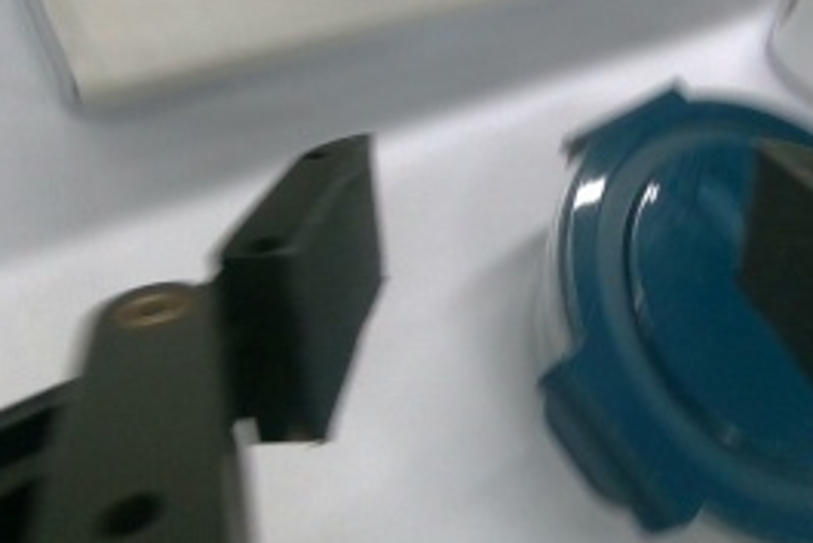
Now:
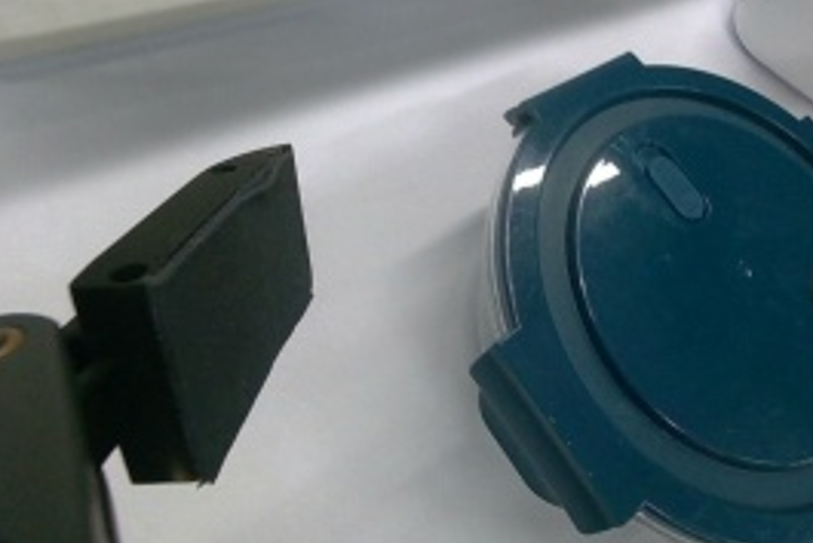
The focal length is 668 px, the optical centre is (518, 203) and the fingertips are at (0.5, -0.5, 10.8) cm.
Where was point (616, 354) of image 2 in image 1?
[674, 368]
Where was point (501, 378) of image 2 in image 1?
[566, 391]
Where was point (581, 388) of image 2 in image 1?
[642, 399]
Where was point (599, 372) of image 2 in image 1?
[659, 385]
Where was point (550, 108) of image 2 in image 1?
[605, 136]
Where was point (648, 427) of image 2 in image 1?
[707, 436]
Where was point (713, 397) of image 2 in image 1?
[765, 409]
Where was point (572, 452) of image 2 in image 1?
[636, 458]
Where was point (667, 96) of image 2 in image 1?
[712, 123]
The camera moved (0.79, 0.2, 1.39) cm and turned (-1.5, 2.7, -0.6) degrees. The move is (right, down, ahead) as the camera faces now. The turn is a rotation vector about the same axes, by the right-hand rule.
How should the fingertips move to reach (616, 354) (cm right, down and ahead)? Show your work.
Same point in image 1: (674, 368)
Lens distortion: small
Corrected for the turn = (674, 368) rotated by (1.5, -2.7, 0.6) degrees = (639, 349)
Parallax in x = 639 - 616 = 23 px
Pixels from centre = 639 - 518 = 121 px
Depth = (focal length · move right - pixels from centre · move ahead) / parallax = (668 · 0.79 - 121 · 1.39) / 23 = (527.72 - 168.19) / 23 = 359.53 / 23 = 15.6 cm
Right of the camera = (x - centre x) · depth / focal length = (616 - 518) · 15.6 / 668 = 2.3 cm
Down from the camera = (y - centre y) · depth / focal length = (354 - 203) · 15.6 / 668 = 3.5 cm
From the fingertips = (right, down, depth) - fingertips = (2.3, 3.5, 15.6) - (0.5, -0.5, 10.8) = (1.8, 4.0, 4.8) cm
Between the fingers? no
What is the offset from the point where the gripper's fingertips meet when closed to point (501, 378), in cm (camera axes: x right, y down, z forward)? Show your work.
Same point in image 1: (566, 391)
Lens distortion: small
Corrected for the turn = (566, 391) rotated by (1.5, -2.7, 0.6) degrees = (532, 372)
Parallax in x = 532 - 501 = 31 px
Pixels from centre = 532 - 518 = 14 px
Depth = (focal length · move right - pixels from centre · move ahead) / parallax = (668 · 0.79 - 14 · 1.39) / 31 = (527.72 - 19.46) / 31 = 508.26 / 31 = 16.4 cm
Right of the camera = (x - centre x) · depth / focal length = (501 - 518) · 16.4 / 668 = -0.4 cm
Down from the camera = (y - centre y) · depth / focal length = (378 - 203) · 16.4 / 668 = 4.3 cm
From the fingertips = (right, down, depth) - fingertips = (-0.4, 4.3, 16.4) - (0.5, -0.5, 10.8) = (-0.9, 4.8, 5.6) cm
Between the fingers? no
